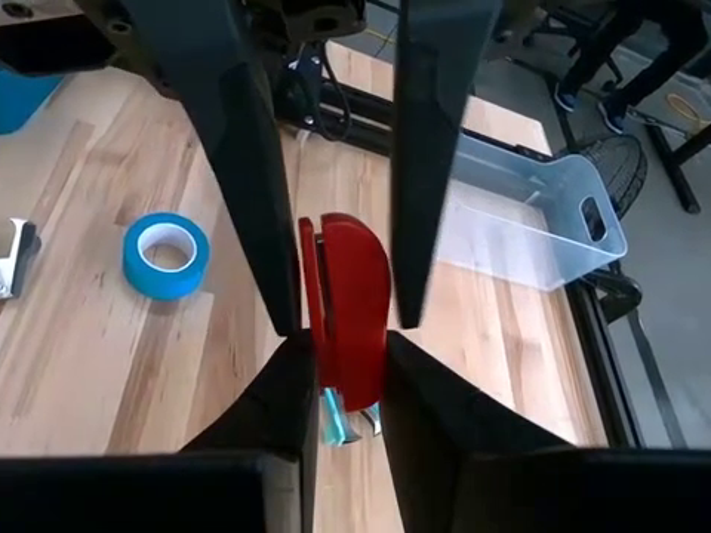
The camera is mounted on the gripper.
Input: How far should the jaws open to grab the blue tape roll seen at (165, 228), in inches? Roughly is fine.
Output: Approx. 2 inches.
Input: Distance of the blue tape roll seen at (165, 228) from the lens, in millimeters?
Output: Approx. 363 millimeters.
